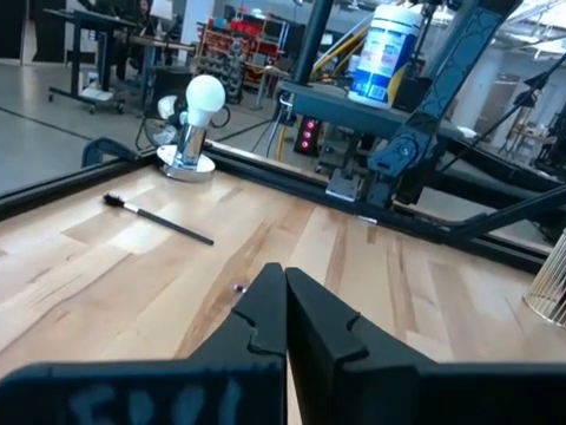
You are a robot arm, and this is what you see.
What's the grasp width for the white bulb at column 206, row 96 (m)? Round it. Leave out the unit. 0.06
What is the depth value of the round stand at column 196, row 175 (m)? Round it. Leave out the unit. 0.59
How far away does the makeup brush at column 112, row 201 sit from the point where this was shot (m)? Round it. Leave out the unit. 0.46
